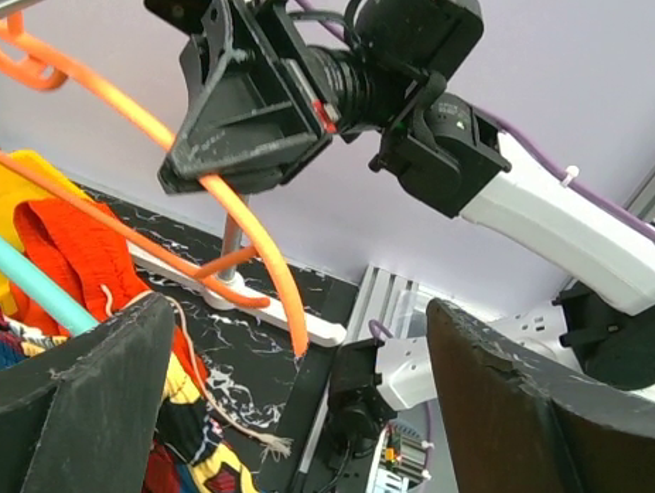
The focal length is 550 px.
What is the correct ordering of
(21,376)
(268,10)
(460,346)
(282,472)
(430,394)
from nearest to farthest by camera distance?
(21,376)
(460,346)
(268,10)
(430,394)
(282,472)

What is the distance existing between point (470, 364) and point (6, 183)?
35.76 inches

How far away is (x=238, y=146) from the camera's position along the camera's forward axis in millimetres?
279

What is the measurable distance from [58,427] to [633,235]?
0.443m

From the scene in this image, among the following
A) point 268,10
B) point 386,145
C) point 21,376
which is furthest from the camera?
point 386,145

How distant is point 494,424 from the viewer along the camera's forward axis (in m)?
0.103

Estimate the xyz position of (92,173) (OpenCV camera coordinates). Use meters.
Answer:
(-0.418, -0.130, 0.962)

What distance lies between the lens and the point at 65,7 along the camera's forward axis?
30.50 inches

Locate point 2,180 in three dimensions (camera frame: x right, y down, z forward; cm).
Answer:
(-50.6, -10.2, 83.3)

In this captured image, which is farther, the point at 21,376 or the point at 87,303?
the point at 87,303

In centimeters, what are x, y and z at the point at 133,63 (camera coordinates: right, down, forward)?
(-28.7, -27.2, 80.2)

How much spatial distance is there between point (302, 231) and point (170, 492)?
717mm

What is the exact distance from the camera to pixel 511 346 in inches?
4.35

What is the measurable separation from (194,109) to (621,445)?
0.809 ft

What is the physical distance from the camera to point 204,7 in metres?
0.336

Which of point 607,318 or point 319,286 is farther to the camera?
point 319,286

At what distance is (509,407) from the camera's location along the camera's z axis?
0.096 metres

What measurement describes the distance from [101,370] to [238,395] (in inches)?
24.98

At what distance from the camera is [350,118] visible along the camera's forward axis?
36.3 centimetres

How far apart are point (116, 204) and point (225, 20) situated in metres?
0.670

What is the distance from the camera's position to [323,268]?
94.9cm

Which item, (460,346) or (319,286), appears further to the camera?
(319,286)

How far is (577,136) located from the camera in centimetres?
70.6
